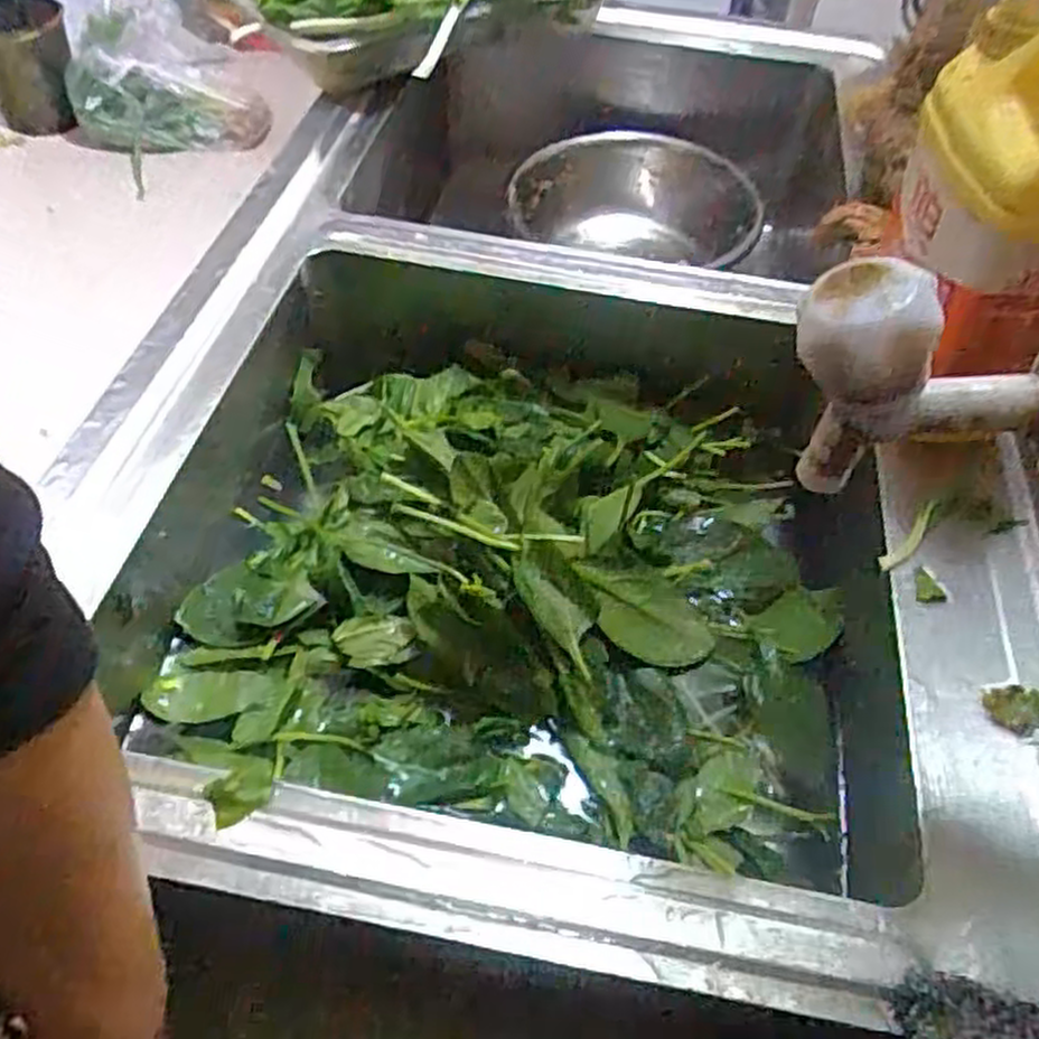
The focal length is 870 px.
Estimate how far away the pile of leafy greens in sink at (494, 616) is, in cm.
56.5
